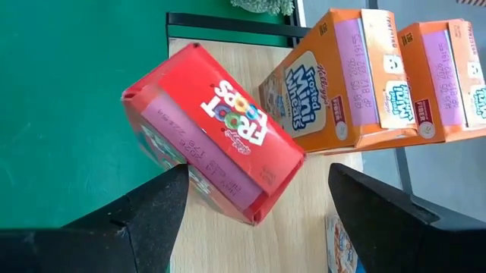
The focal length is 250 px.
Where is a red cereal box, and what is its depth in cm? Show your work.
Position in the image: (213, 152)
Edges: (149, 73), (275, 203)
Size in pixels = sqrt((275 - 149)^2 + (203 - 73)^2) = 181 px
Real size ≈ 7.4 cm
Depth = focal length * real size / size in pixels = 250 * 7.4 / 181 = 10.2 cm
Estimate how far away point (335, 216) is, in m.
0.230
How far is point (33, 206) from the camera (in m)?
0.304
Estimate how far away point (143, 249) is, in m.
0.067
